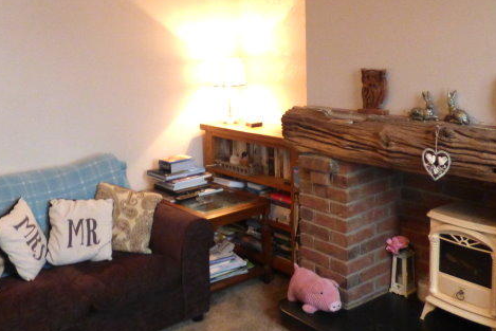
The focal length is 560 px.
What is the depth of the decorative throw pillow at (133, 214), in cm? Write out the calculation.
Edges: (128, 188), (129, 253)
Real span ≈ 35.4 cm
Apparent span = √((129 − 128)² + (253 − 188)²) = 65 px
Depth = focal length × real span / apparent span = 560 × 35.4 / 65 = 305.0 cm
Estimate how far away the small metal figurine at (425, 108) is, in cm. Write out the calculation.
Edges: (423, 91), (423, 121)
Real span ≈ 13.1 cm
Apparent span = 121 − 91 = 30 px
Depth = focal length × real span / apparent span = 560 × 13.1 / 30 = 244.5 cm
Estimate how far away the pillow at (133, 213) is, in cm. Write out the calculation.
Edges: (129, 188), (129, 253)
Real span ≈ 35.5 cm
Apparent span = 253 − 188 = 65 px
Depth = focal length × real span / apparent span = 560 × 35.5 / 65 = 305.8 cm
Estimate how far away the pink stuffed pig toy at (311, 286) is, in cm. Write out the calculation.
Edges: (287, 290), (339, 290)
Real span ≈ 27.5 cm
Apparent span = 339 − 287 = 52 px
Depth = focal length × real span / apparent span = 560 × 27.5 / 52 = 296.2 cm
